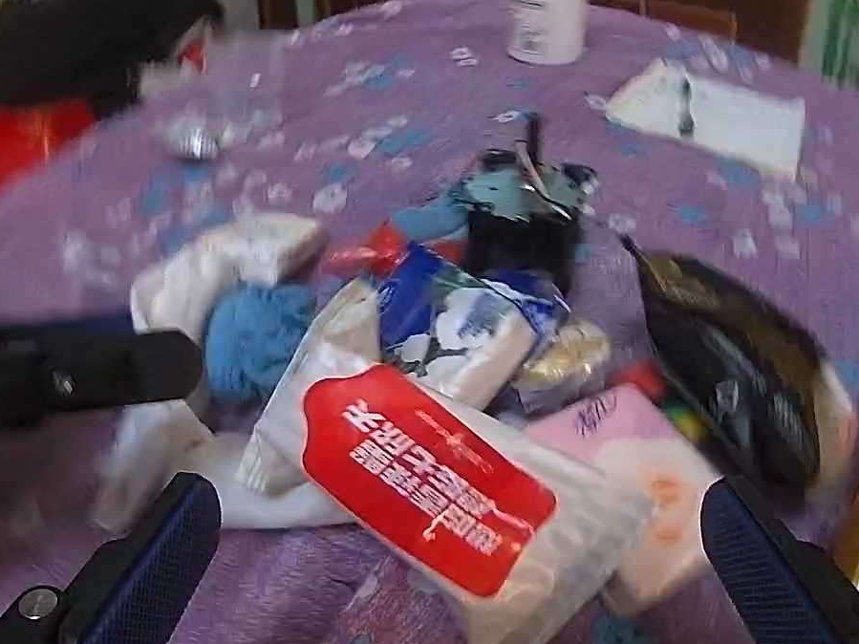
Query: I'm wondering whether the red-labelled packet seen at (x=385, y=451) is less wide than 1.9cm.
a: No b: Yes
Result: a
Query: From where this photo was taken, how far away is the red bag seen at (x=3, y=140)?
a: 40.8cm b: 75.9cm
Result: b
